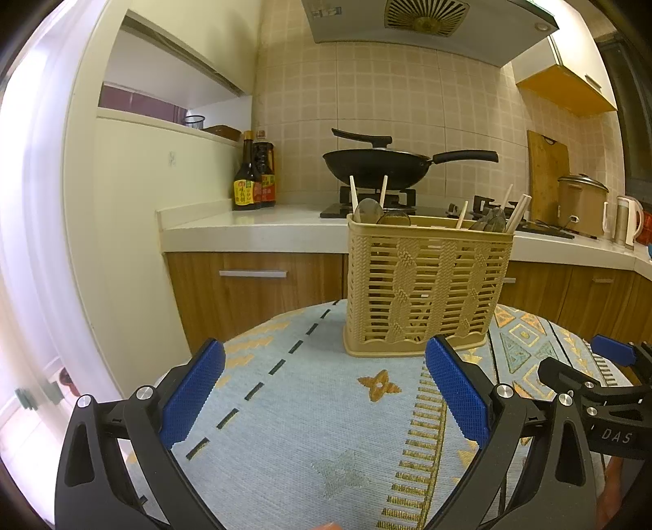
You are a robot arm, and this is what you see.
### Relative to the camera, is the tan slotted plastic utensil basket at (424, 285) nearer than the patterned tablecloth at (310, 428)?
No

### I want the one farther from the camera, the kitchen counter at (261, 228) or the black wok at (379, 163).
The black wok

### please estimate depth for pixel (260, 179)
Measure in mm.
789 millimetres

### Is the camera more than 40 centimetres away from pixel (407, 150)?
Yes

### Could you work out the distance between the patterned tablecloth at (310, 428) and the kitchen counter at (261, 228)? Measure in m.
0.350 metres

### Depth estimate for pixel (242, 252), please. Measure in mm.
465 millimetres

